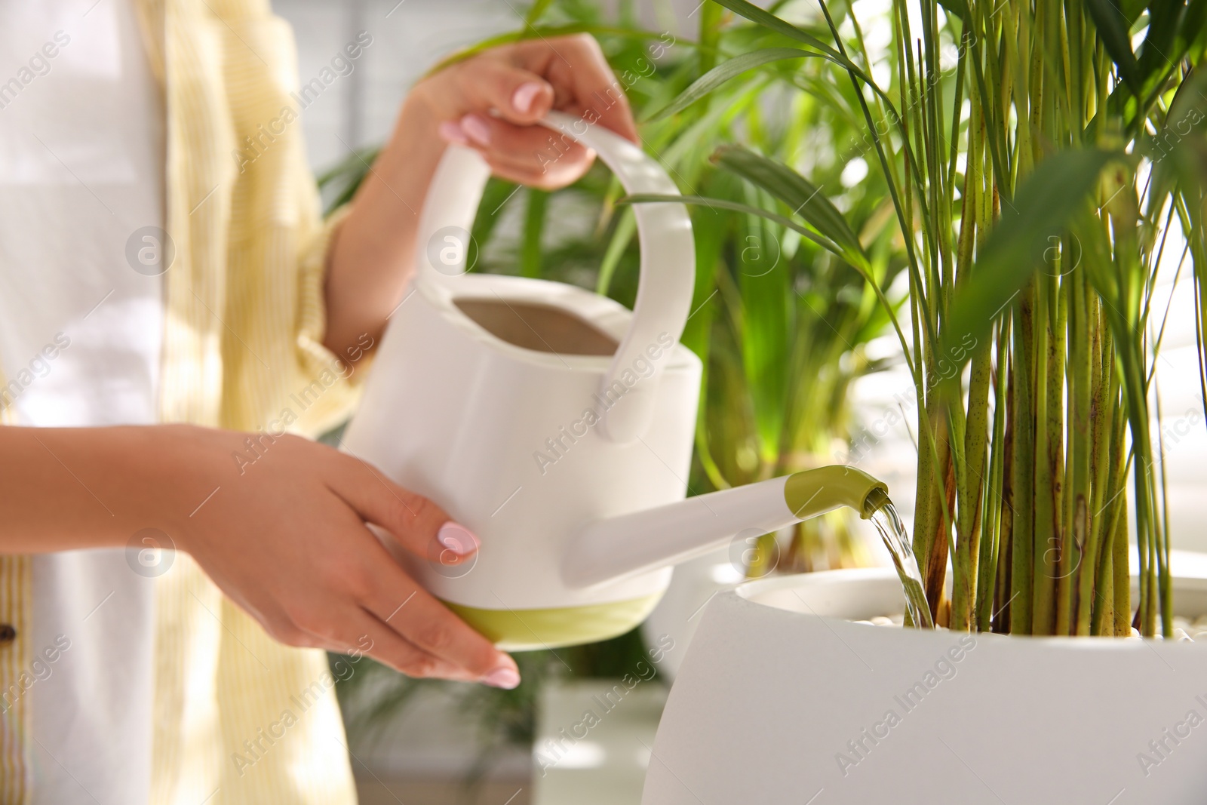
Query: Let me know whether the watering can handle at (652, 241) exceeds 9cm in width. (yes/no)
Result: yes
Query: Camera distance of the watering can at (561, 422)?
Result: 58.3cm
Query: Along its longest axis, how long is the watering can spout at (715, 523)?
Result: 15.6cm
